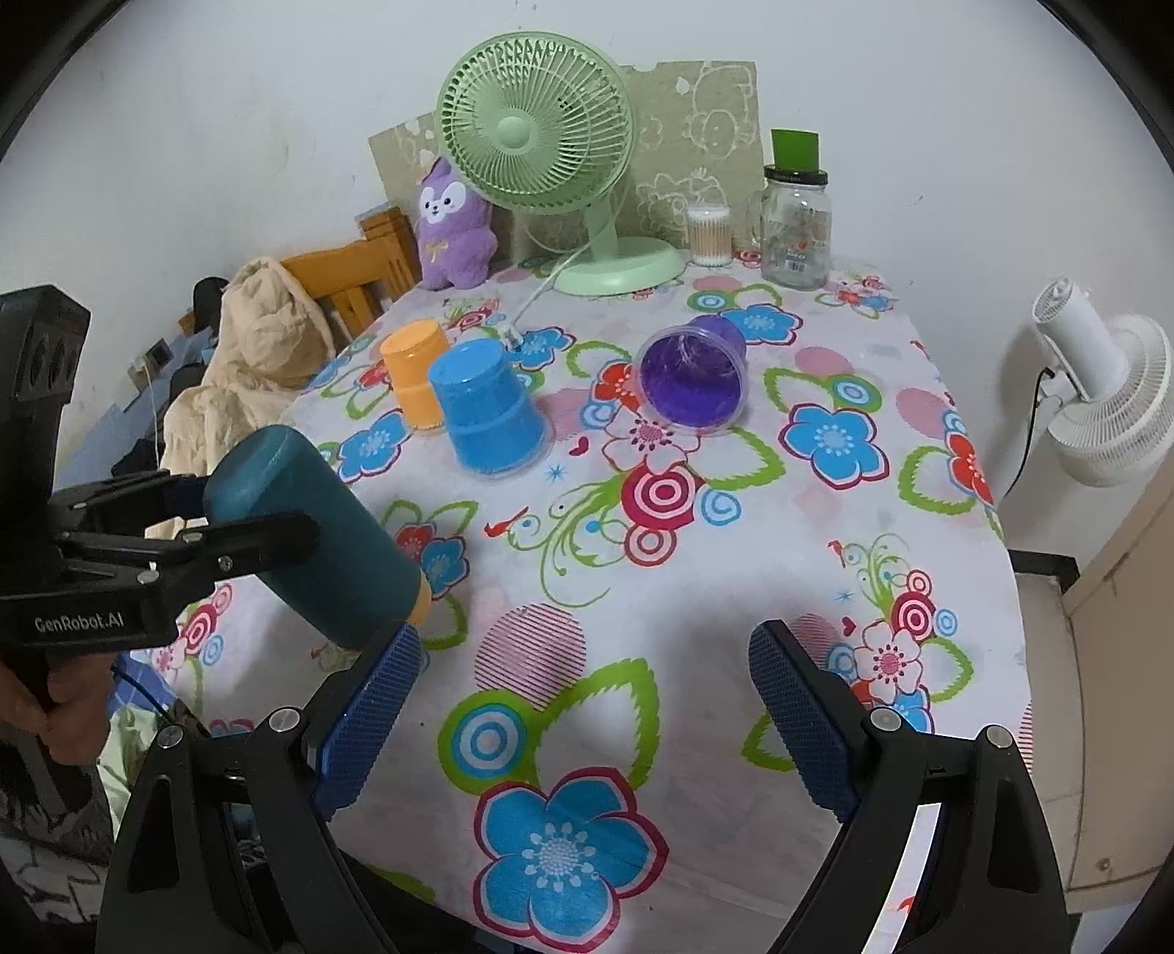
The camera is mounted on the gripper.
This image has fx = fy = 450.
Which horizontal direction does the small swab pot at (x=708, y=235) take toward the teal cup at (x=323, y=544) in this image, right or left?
Left
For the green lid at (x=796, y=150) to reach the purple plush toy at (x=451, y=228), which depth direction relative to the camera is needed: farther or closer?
Farther
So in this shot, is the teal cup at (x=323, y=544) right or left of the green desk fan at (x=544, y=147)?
Left
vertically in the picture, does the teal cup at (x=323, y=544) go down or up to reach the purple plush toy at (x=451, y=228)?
Up
